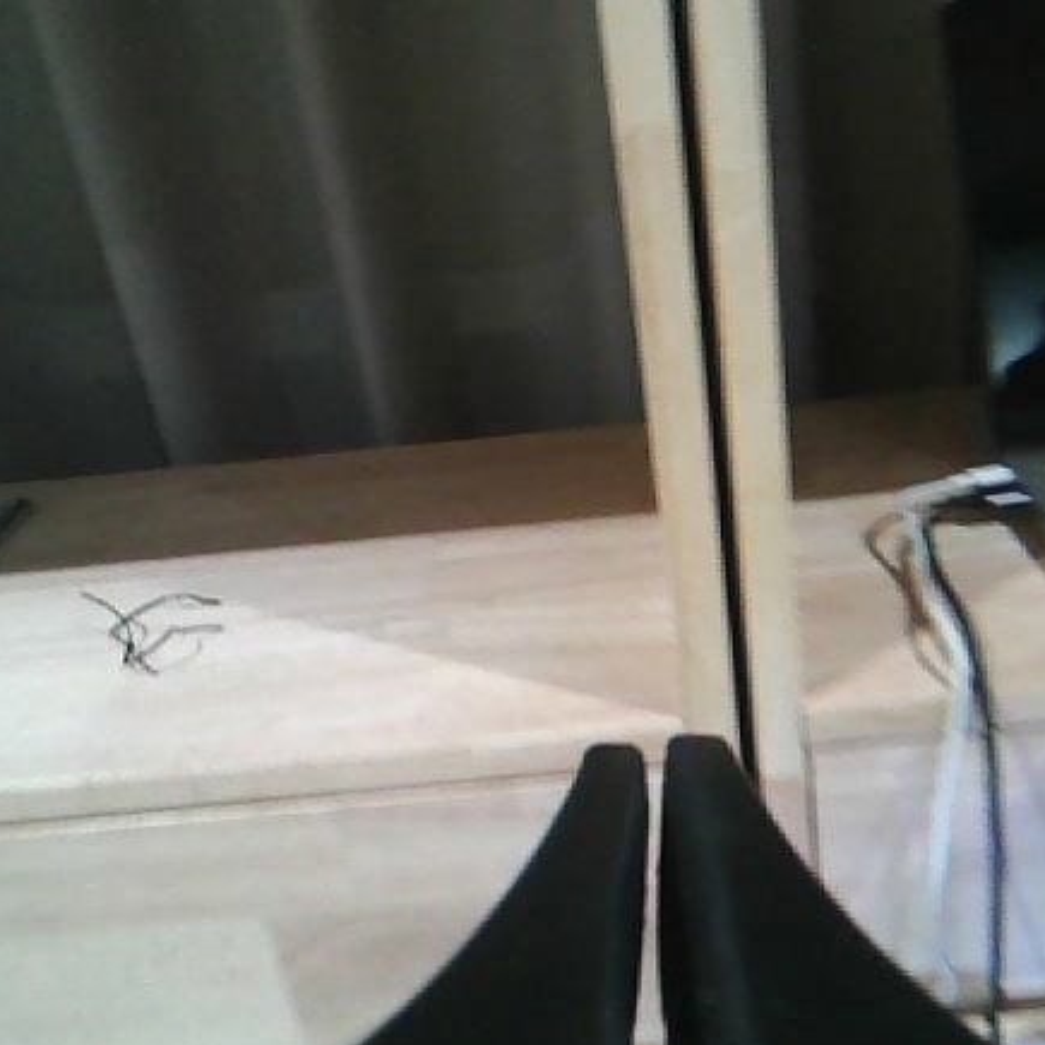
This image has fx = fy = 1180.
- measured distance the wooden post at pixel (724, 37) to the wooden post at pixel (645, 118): 0.031 meters
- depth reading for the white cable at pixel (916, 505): 0.545 meters
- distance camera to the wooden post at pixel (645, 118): 0.337 meters
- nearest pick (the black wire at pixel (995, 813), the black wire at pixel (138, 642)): the black wire at pixel (995, 813)
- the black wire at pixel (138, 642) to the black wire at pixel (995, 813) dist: 0.359 meters
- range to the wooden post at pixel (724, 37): 0.332 meters
